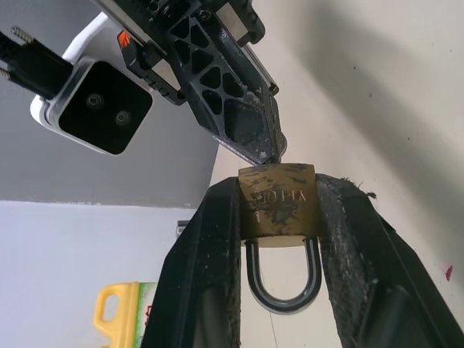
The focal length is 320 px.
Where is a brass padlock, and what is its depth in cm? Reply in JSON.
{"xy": [280, 211], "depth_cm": 8.9}
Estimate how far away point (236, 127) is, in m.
0.12
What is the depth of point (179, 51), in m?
0.12
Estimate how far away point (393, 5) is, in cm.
18.0
